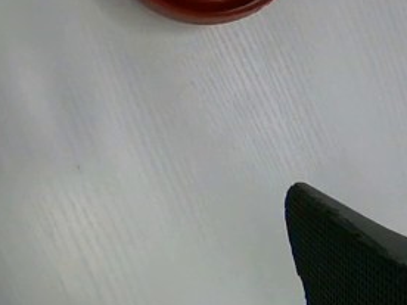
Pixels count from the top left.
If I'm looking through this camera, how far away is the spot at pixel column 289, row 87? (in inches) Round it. About 15 in.
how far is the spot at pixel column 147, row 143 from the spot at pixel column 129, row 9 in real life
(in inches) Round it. Roughly 3 in.
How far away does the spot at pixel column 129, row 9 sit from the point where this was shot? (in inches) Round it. Close to 13 in.
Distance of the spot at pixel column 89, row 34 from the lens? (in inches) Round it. It's 13 in away.
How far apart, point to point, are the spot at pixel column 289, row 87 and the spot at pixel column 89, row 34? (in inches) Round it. Roughly 5 in.
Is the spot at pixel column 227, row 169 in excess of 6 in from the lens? Yes.
